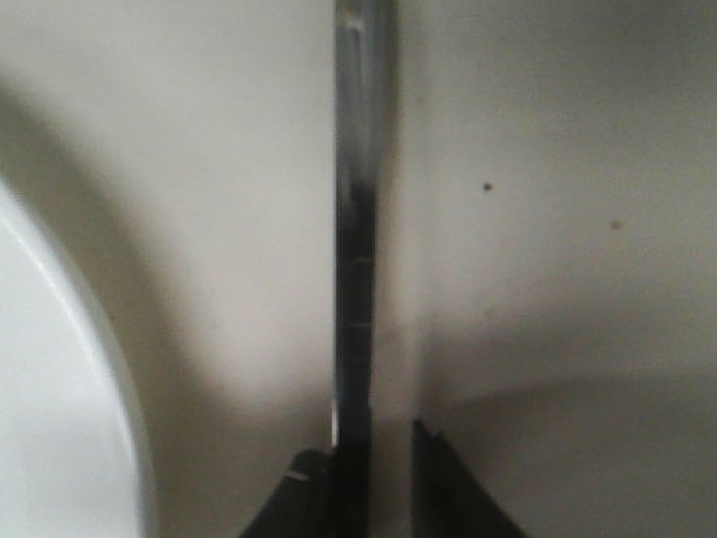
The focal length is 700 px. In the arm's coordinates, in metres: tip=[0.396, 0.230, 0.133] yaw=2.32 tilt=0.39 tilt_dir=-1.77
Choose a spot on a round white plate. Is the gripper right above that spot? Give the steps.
Round white plate: at (29, 495)
Going straight down, the gripper lands at: (394, 483)
Error right in the image ≈ -0.067 m
Error up in the image ≈ -0.002 m
Image right, in the arm's axes = (cos(yaw), sin(yaw)) = (cos(2.32), sin(2.32)) = (-0.681, 0.732)
Image up, in the arm's axes = (-sin(yaw), cos(yaw)) = (-0.732, -0.681)
Move = error right · image right + error up · image up = -0.067 · (-0.681, 0.732) + (-0.002) · (-0.732, -0.681) = (0.047, -0.048) m
Goal = tip + move = (0.396, 0.230) + (0.047, -0.048) = (0.443, 0.182) m
Distance to move = √(0.047² + (-0.048)²) = 0.067 m
Lined up (within 0.02 m)? 0.067 ≥ 0.02, so no
